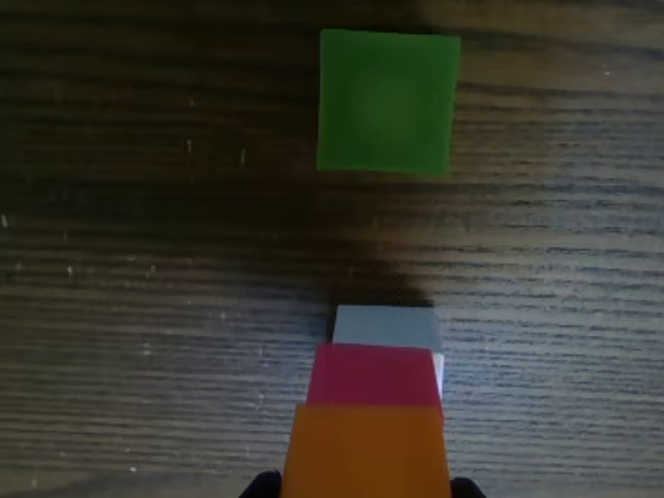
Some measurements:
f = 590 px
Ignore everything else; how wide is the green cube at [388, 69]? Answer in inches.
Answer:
~1.0 inches.
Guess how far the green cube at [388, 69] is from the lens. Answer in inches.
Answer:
~4.3 inches.
